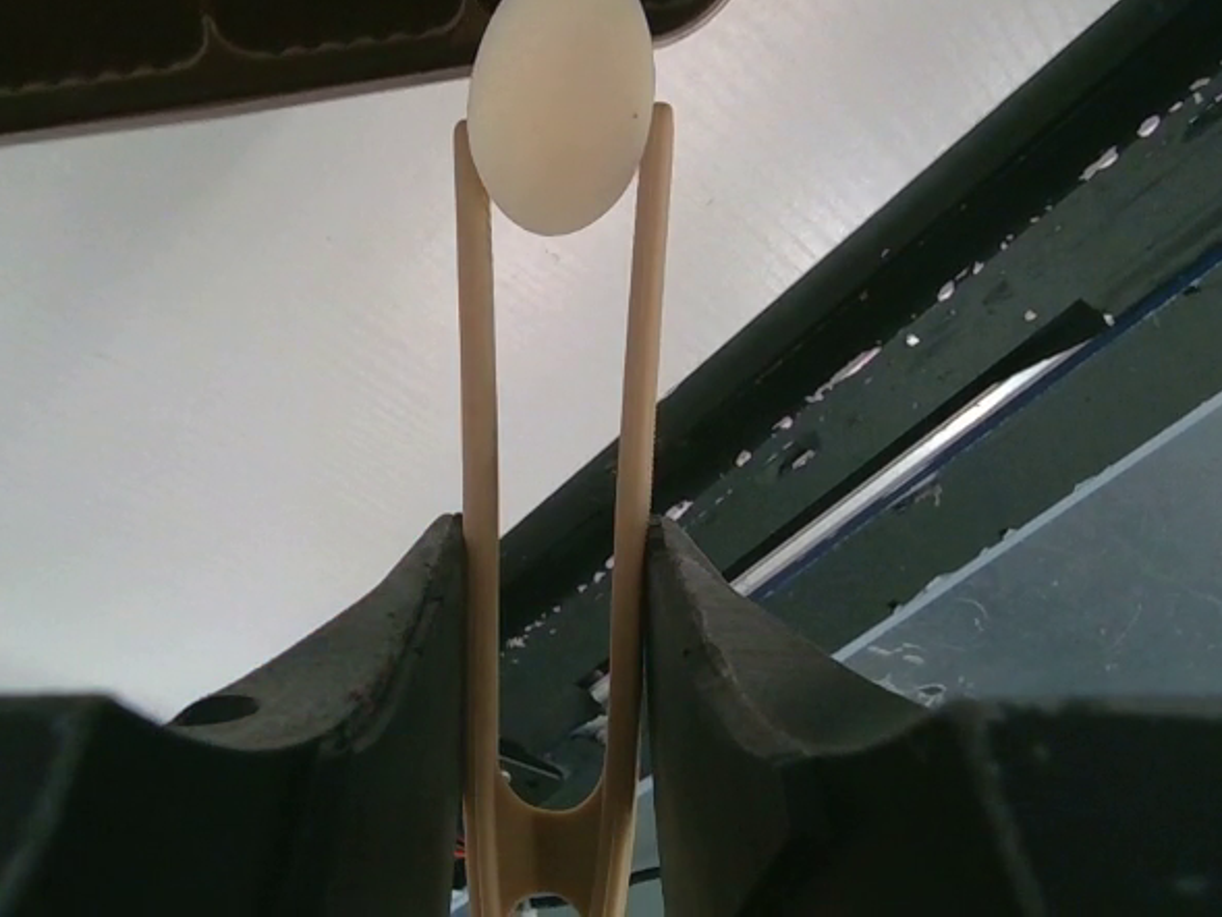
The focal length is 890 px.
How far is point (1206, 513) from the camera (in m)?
0.356
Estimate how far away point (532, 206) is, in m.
0.146
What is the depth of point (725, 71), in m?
0.216
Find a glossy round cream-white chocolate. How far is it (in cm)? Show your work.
Location: (559, 108)
Opposite edges: (471, 79), (651, 109)
Span in pixels = sqrt((651 - 471)**2 + (109 - 79)**2) = 182 px
Real span ~ 2.9 cm
Distance = focal length * real span / span in pixels = 890 * 2.9 / 182 = 14.2 cm
